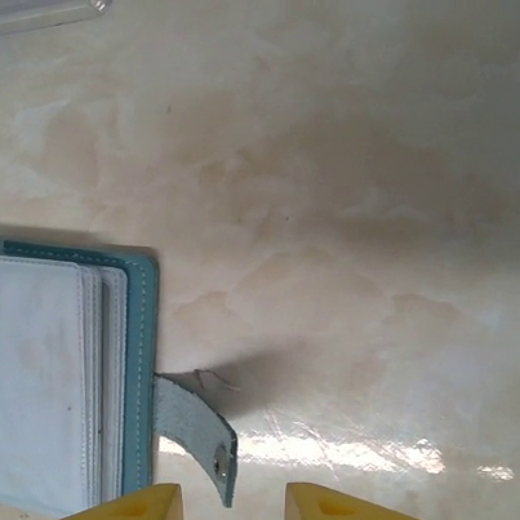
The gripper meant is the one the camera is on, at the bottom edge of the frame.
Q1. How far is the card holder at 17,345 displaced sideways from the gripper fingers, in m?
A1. Left: 0.073 meters.

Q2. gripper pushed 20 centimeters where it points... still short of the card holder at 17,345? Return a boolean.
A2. False

